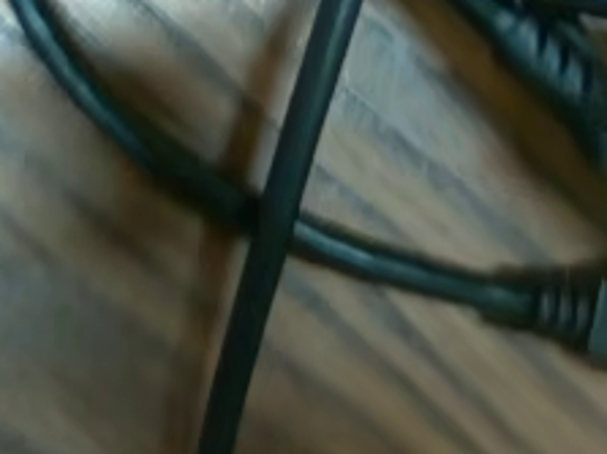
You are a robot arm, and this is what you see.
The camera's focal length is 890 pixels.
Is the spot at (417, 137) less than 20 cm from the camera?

yep

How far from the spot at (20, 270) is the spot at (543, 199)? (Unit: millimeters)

66 mm

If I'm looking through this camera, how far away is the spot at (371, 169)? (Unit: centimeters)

11.3 cm

